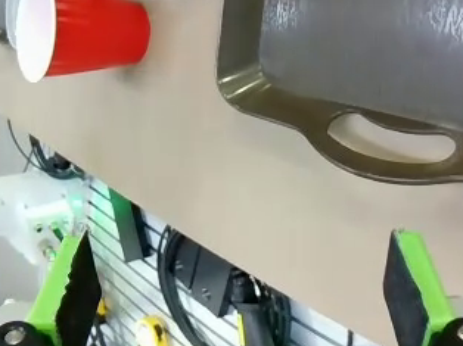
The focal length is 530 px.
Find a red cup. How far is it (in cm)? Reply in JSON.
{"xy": [72, 30], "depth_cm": 44.0}
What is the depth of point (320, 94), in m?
0.351
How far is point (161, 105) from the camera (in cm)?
49.4
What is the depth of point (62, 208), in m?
0.950
